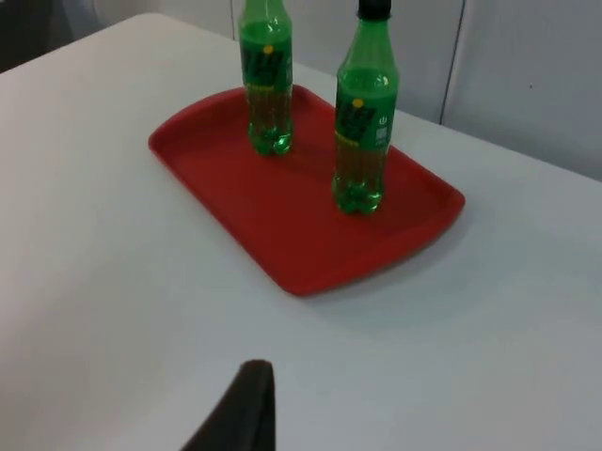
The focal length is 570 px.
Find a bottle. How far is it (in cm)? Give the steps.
Position in the image: (367, 75)
Edges: (336, 104), (394, 108)
Size in the image = √((394 - 336)² + (108 - 104)²) = 58 px
True size ≈ 5.9 cm
Depth = focal length · true size / size in the image = 570 · 5.9 / 58 = 58.0 cm
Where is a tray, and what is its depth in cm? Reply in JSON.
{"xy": [273, 201], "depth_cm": 68.3}
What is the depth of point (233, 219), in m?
0.66
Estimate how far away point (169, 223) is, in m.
0.66
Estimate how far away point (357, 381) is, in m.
0.50
